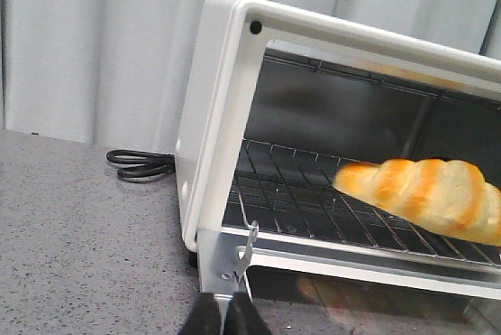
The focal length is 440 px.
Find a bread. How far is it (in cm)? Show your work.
Location: (445, 198)
Opposite edges: (420, 225), (435, 159)
Size in the image = √((435 - 420)² + (225 - 159)²) = 68 px
Actual size ≈ 5.5 cm
Distance from the camera = focal length · actual size / size in the image = 440 · 5.5 / 68 = 35.6 cm
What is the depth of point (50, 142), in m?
0.549
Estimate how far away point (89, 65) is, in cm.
54.6
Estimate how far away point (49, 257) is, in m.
0.333
